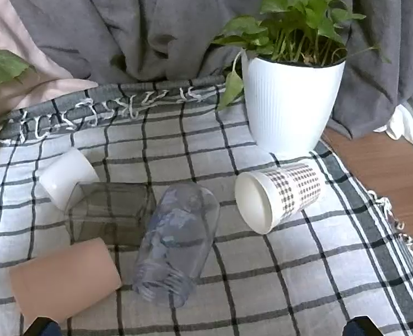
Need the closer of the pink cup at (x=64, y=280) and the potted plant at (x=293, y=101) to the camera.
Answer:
The pink cup.
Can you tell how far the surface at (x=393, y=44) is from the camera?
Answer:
Approximately 406 millimeters.
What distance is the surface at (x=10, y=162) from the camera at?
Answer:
Approximately 528 millimeters.
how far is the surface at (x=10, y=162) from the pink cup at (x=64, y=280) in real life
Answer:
Approximately 336 millimeters.
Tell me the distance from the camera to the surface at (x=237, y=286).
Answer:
Approximately 345 millimeters.
